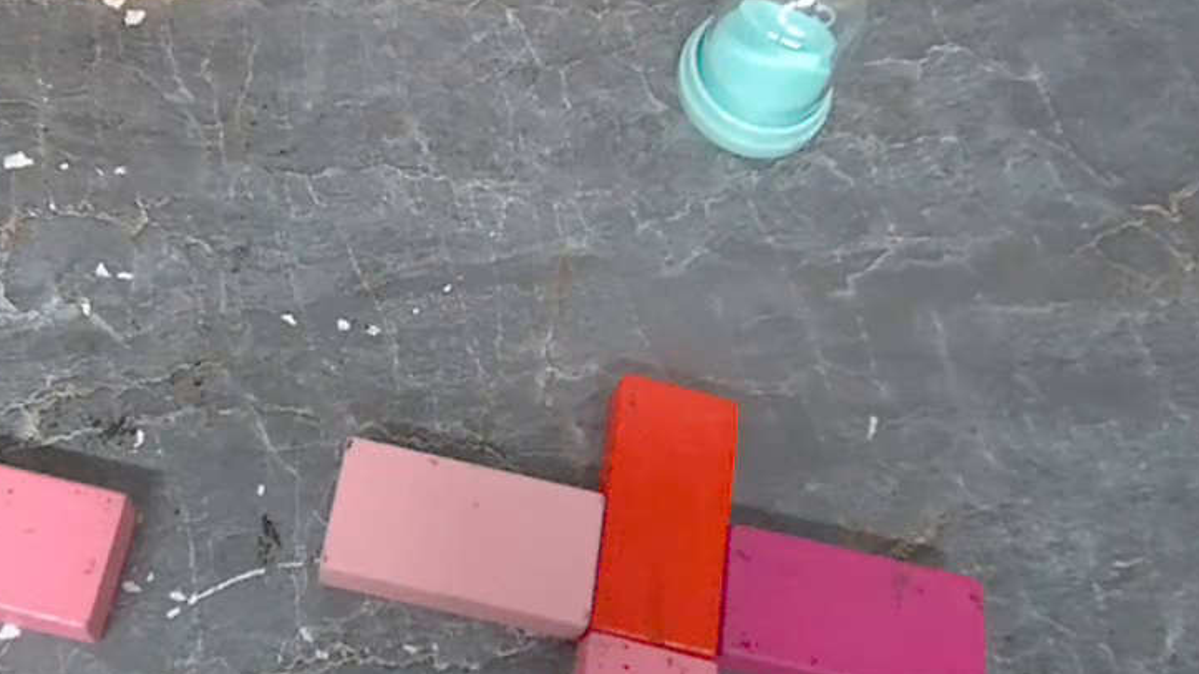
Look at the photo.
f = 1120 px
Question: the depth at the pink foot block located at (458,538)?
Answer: 24.6 cm

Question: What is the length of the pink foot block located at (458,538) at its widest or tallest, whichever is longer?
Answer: 6.0 cm

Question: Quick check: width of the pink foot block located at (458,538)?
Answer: 3.1 cm

